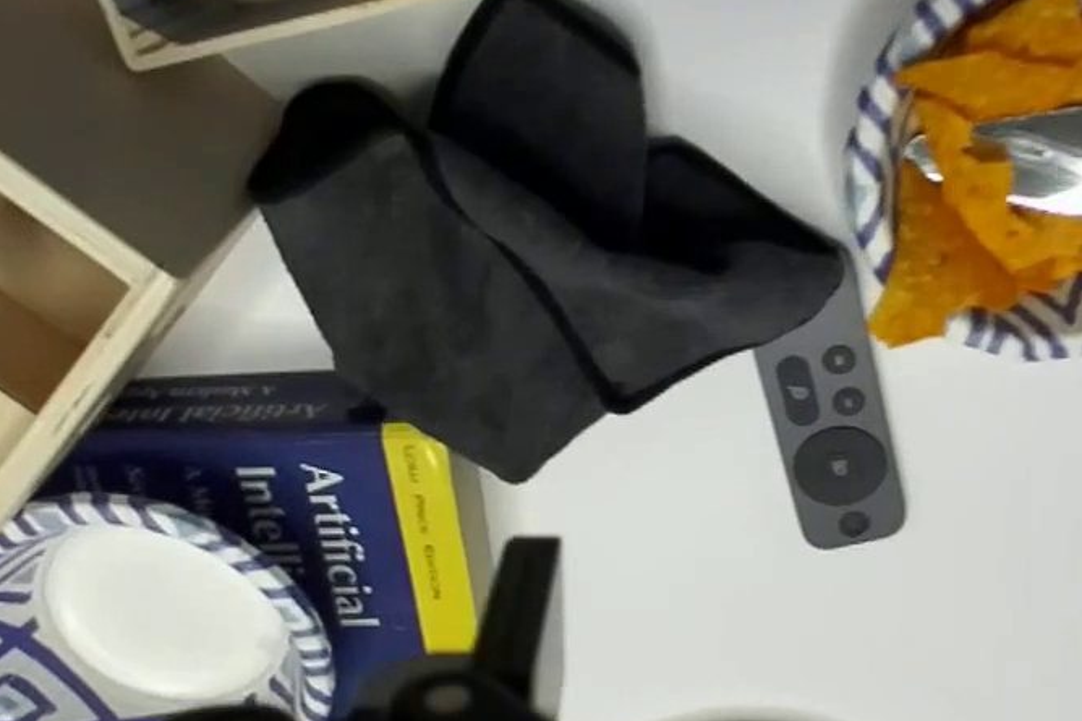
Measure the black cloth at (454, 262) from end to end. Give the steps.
Real size ~ 14.3 cm
Opposite edges: (325, 336), (674, 139)
Size in pixels = sqrt((674 - 325)**2 + (336 - 139)**2) = 401 px
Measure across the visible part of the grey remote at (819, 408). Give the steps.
Real size ~ 4.5 cm
Opposite edges: (773, 418), (881, 396)
Size in pixels = sqrt((881 - 773)**2 + (418 - 396)**2) = 110 px
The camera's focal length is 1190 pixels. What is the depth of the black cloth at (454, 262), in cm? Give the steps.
Depth = focal length * real size / size in pixels = 1190 * 14.3 / 401 = 42.4 cm
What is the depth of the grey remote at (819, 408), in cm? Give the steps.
Depth = focal length * real size / size in pixels = 1190 * 4.5 / 110 = 48.7 cm
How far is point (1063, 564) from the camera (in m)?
0.533
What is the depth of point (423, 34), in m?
0.420
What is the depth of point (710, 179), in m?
0.436
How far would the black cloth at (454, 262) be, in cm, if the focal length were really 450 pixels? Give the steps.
Depth = focal length * real size / size in pixels = 450 * 14.3 / 401 = 16.0 cm
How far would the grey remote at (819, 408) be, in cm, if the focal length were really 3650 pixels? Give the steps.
Depth = focal length * real size / size in pixels = 3650 * 4.5 / 110 = 149.3 cm
